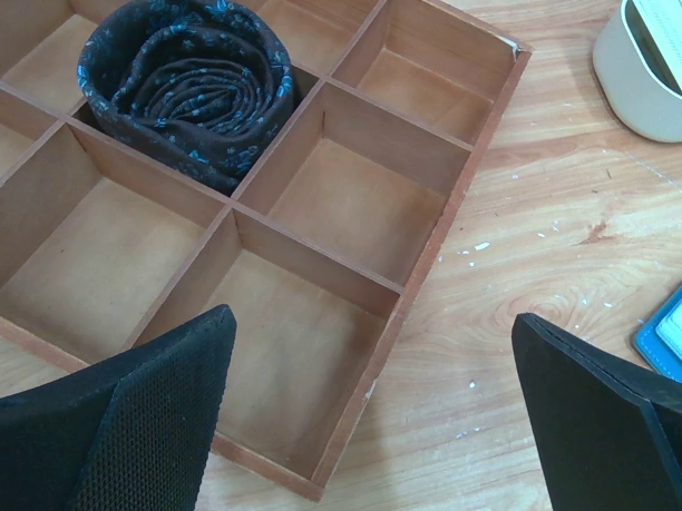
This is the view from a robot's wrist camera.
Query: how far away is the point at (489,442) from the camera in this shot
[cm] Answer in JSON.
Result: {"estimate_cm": 23.0}
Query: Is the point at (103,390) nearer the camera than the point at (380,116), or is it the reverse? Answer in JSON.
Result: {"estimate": "point at (103,390)"}
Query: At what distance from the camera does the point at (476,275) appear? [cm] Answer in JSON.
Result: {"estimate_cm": 26.3}
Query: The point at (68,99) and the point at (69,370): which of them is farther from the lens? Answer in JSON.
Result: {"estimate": "point at (68,99)"}
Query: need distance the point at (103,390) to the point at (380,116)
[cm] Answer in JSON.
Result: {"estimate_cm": 19.3}
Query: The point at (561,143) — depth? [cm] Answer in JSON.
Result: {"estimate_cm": 30.2}
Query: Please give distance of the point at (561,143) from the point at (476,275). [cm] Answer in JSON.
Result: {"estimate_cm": 11.4}
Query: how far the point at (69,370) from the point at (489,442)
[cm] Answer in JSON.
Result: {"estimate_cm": 18.5}
